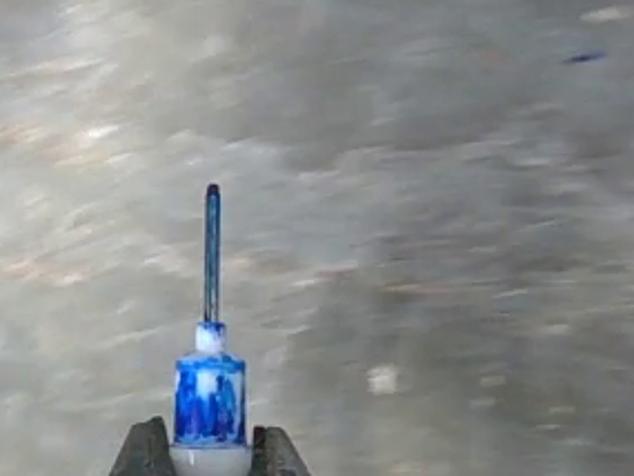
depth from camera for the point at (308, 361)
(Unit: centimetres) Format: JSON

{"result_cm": 18.7}

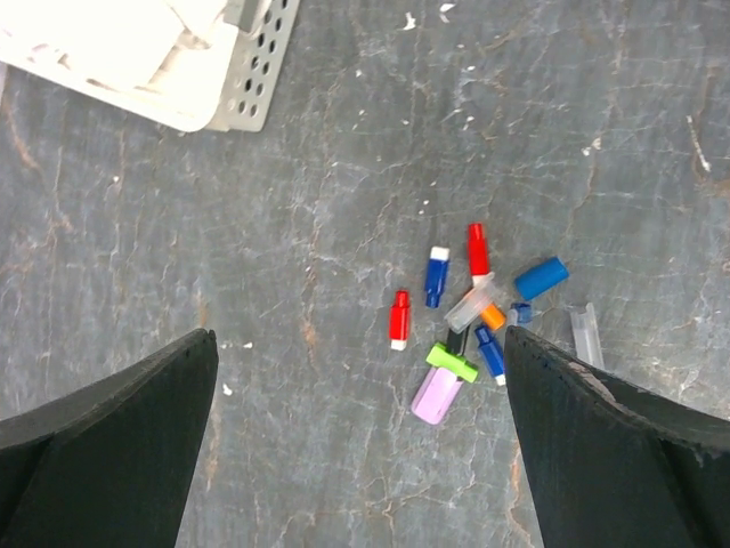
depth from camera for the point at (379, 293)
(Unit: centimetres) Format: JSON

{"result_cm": 35.8}

